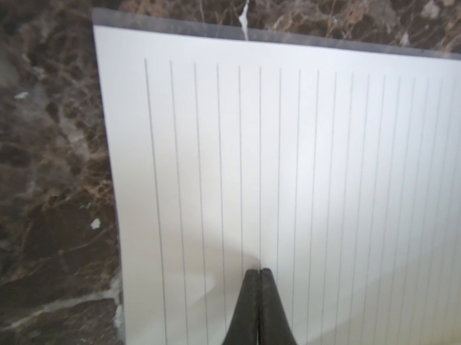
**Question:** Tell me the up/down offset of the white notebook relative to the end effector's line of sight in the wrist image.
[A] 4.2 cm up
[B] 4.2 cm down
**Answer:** [A]

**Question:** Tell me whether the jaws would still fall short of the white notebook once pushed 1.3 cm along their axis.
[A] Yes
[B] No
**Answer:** [A]

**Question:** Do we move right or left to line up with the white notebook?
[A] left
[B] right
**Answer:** [B]

